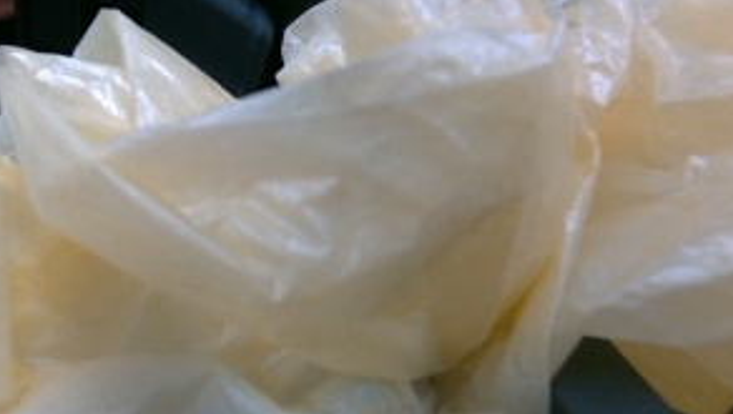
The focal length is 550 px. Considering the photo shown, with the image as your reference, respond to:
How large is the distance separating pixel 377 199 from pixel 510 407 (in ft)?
0.10

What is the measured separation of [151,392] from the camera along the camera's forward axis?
0.07 meters

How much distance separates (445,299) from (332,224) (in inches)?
0.70

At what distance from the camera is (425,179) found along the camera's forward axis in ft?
0.22

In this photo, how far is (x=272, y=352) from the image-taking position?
72 mm

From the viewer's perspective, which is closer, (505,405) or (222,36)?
(505,405)

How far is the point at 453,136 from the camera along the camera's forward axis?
0.216 feet

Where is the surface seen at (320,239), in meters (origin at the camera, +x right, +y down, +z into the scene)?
(-0.006, 0.004, 0.069)

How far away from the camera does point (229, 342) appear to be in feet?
0.24

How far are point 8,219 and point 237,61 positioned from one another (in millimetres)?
86

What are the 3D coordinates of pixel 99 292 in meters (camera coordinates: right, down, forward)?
(-0.036, 0.012, 0.074)

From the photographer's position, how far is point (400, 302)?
7.0 centimetres

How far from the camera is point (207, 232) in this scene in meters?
0.07

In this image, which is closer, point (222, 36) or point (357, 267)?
point (357, 267)

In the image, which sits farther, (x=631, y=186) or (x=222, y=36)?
(x=222, y=36)

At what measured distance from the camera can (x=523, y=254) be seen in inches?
2.80

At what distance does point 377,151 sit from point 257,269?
21mm

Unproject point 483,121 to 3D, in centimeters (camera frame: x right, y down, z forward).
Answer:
(1.4, -1.0, 6.5)

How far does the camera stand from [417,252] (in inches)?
2.68

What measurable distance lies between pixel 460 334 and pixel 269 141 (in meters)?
0.04

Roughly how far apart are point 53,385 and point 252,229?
0.03 meters
